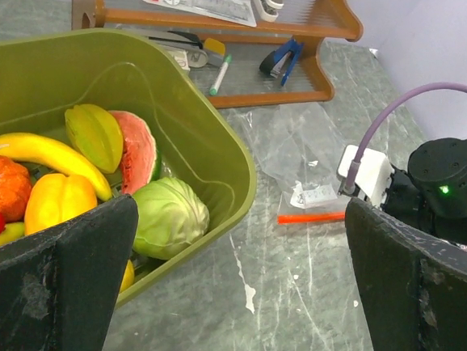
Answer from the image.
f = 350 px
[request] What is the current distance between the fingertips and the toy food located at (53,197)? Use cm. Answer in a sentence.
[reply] It's 28.7 centimetres.
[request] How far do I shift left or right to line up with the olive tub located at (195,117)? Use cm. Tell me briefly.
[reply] Probably 6.7 centimetres to the left.
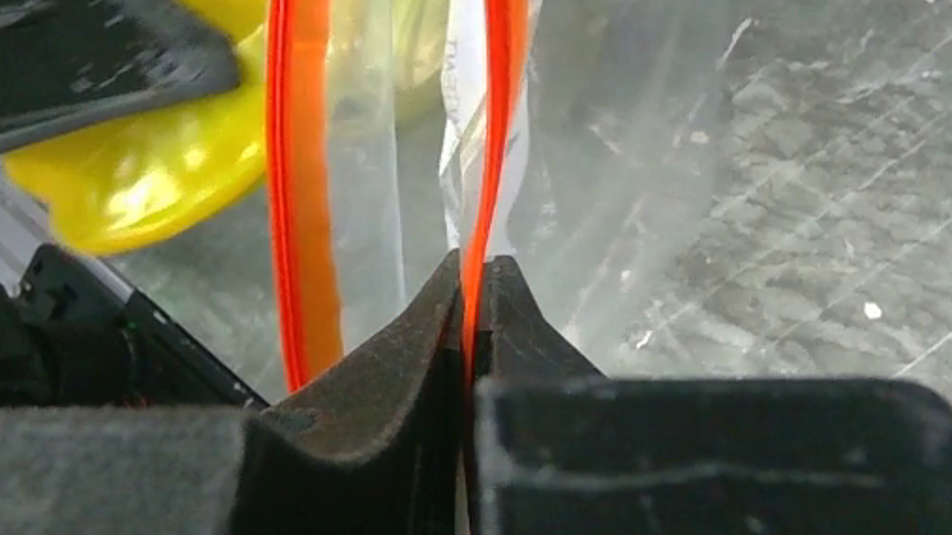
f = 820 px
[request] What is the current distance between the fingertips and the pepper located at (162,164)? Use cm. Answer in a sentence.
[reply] It's 7.9 centimetres.
